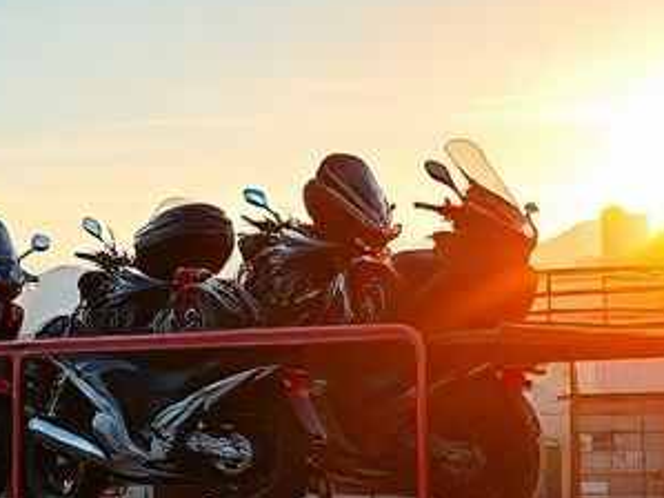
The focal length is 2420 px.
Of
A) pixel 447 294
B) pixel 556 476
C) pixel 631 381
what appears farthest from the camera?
pixel 556 476

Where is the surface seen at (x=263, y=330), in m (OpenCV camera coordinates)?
(-0.44, 0.52, 15.57)

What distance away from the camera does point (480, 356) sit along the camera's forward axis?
53.1ft

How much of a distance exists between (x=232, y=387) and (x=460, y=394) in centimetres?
171

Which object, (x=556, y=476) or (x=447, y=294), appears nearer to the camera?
(x=447, y=294)

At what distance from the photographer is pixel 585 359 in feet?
55.5

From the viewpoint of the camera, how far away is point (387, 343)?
1544cm

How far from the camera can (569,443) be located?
46680 mm

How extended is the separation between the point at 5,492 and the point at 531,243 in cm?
433

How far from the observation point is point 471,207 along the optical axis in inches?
635

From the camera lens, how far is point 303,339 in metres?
15.2

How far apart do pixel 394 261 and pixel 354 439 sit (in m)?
1.26

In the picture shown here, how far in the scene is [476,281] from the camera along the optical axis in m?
16.2

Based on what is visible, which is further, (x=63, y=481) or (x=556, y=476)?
(x=556, y=476)

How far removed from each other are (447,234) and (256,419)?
70.3 inches

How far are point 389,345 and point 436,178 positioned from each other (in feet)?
3.88

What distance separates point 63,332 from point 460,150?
3.56 metres

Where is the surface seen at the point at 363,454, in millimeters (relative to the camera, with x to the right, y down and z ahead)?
(208, 1375, 16240)

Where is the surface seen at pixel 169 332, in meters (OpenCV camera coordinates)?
(-1.11, 0.57, 16.52)

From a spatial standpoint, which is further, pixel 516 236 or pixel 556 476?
pixel 556 476

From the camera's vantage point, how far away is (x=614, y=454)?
4519cm

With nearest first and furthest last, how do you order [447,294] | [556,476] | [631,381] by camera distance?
[447,294] < [631,381] < [556,476]

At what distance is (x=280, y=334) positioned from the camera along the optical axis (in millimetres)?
15392
